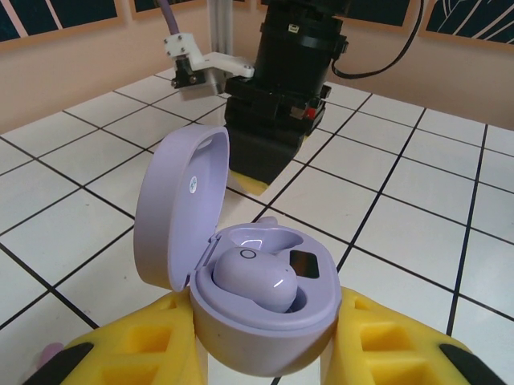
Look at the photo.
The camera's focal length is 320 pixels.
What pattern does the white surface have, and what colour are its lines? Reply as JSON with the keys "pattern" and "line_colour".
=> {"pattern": "grid", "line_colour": "black"}
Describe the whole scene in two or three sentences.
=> Yellow gripper fingers are on either side of an open lavender earbud case, above a white surface marked with dark lines. Behind it is a black piece of robotic equipment with a white bracket and cables. A pale peach wall with dark framed panels runs along the back.
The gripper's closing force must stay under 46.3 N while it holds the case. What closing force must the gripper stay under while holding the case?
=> Under 46.3 N
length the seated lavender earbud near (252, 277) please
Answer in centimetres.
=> 2.1
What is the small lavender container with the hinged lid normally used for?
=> It is normally used to store and charge wireless earbuds.
